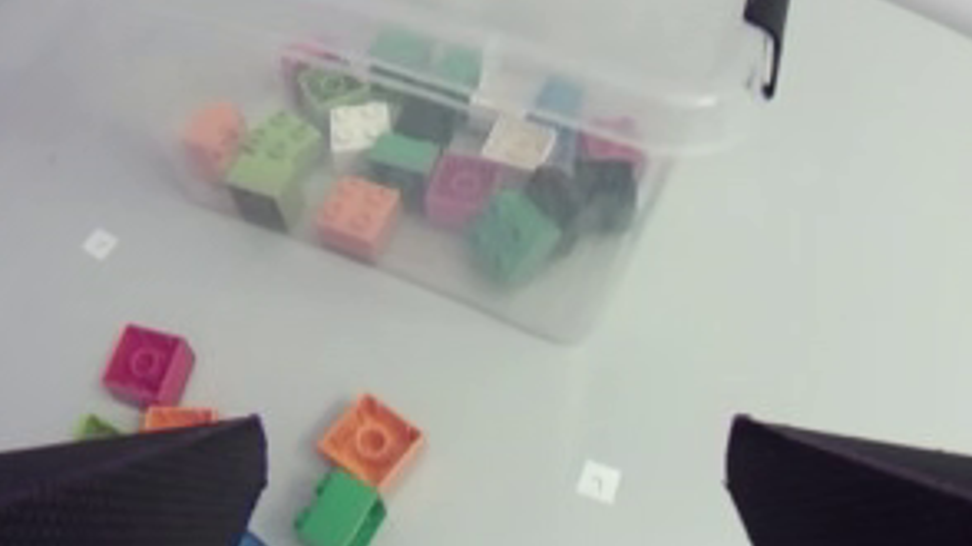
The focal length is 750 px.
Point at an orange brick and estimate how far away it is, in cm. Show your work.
Location: (371, 445)
Edge pixels: (337, 417), (406, 469)
Size in pixels = √((406 − 337)² + (469 − 417)²) = 86 px
Actual size ≈ 3.5 cm
Distance from the camera = focal length × actual size ÷ size in pixels = 750 × 3.5 ÷ 86 = 30.5 cm
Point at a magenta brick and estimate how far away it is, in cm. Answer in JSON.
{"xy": [150, 362], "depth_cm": 30.8}
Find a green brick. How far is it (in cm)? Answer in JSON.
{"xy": [342, 517], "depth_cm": 25.9}
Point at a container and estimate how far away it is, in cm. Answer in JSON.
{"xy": [438, 28], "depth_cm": 19.7}
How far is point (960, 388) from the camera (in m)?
0.334
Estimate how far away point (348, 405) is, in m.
0.319
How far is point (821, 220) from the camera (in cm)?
39.3
